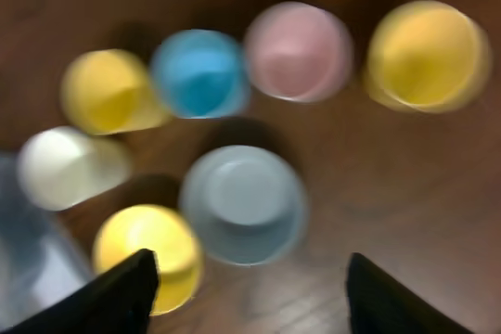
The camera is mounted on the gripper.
Query: How much approach distance remains between the fingertips and the grey bowl at x=243, y=204? [cm] Just the number.
Result: 21.9
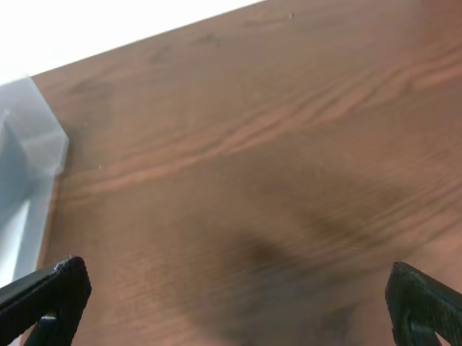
Query: How much approach distance remains between the fingertips and the container at x=29, y=125? [cm] Just the number.
Result: 26.4
